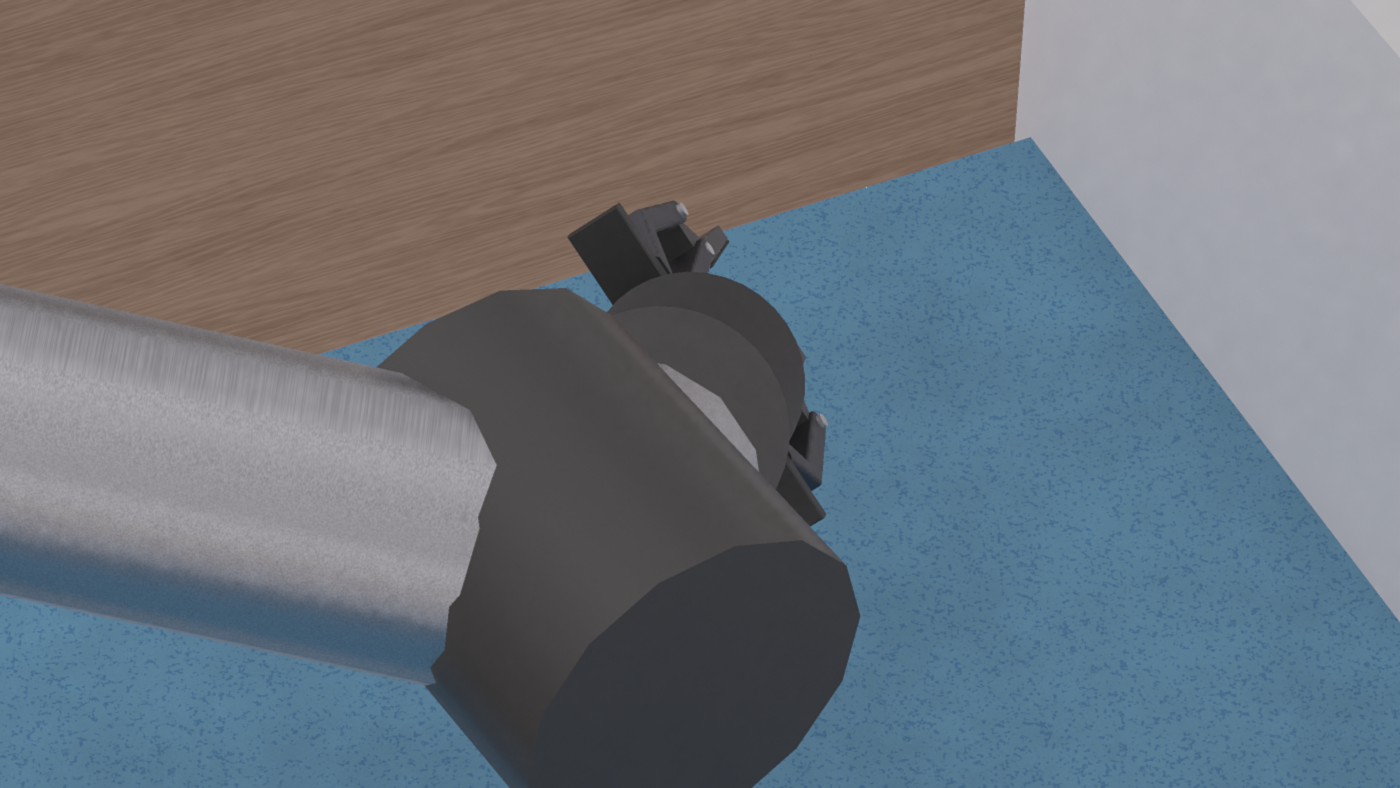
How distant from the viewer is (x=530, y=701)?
1216mm

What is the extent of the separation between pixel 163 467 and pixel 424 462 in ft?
0.220

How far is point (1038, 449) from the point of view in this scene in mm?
1732

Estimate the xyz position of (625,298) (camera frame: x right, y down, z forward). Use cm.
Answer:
(-2.2, -2.9, 145.3)

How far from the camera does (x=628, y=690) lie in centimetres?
122.7

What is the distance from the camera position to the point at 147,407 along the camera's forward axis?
1226 millimetres

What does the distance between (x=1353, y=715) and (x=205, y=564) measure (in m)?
0.544

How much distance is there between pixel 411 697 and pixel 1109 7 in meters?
0.362

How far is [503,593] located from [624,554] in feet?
0.115

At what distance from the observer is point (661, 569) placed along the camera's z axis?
1.210 metres

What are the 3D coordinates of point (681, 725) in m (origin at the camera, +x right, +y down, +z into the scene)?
(-0.005, 0.086, 1.251)

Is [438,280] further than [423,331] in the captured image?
Yes

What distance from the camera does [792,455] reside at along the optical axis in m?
1.481

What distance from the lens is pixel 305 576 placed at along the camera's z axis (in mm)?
1233

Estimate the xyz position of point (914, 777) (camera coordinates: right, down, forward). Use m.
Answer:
(0.072, 0.129, 1.621)

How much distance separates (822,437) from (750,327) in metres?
0.104

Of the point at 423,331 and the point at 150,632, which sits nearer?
the point at 423,331

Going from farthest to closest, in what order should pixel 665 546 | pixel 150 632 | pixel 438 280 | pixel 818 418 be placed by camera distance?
1. pixel 438 280
2. pixel 150 632
3. pixel 818 418
4. pixel 665 546

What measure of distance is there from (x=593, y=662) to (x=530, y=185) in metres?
1.803

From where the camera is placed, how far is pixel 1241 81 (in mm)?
1665

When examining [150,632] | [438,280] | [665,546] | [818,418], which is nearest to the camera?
[665,546]

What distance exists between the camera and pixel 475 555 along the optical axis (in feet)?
4.052

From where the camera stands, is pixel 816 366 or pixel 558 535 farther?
pixel 816 366
